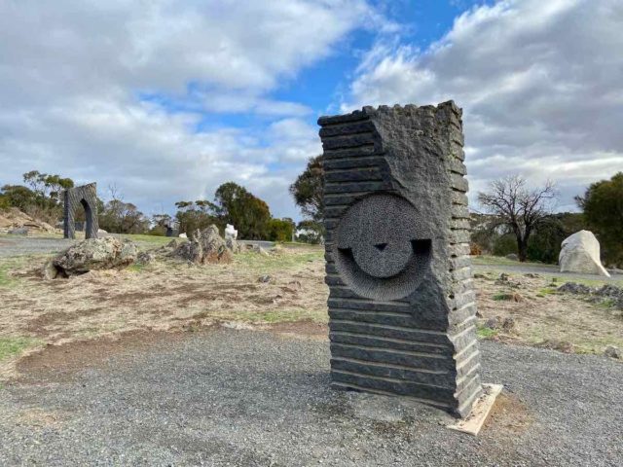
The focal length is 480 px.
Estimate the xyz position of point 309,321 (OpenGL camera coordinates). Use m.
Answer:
(-0.05, -1.71, -9.36)

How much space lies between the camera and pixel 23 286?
11.8m

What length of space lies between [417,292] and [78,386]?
4.04 meters

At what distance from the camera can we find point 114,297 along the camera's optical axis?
443 inches

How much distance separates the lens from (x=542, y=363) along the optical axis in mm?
6594

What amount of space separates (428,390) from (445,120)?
2.58m

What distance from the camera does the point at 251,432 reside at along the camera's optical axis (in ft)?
13.8

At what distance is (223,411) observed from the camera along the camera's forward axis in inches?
185

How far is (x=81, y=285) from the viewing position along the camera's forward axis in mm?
11977

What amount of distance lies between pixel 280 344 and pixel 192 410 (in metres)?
2.87

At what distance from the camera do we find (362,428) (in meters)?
4.30

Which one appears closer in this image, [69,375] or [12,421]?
[12,421]

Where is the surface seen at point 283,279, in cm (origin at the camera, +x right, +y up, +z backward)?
(-80, -133, -1389)

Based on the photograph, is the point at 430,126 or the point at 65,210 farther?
the point at 65,210

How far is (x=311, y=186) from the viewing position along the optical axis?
32.3m

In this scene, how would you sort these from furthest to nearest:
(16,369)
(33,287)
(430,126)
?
(33,287) > (16,369) > (430,126)

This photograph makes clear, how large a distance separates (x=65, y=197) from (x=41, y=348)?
49.0 feet

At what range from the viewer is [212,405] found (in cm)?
487

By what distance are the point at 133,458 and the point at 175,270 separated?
35.7 feet

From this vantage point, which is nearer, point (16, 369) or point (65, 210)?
point (16, 369)

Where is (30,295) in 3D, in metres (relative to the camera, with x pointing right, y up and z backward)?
(-6.47, -1.42, -11.09)

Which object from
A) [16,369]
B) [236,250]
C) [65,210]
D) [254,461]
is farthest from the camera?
[65,210]

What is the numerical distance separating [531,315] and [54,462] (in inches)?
371
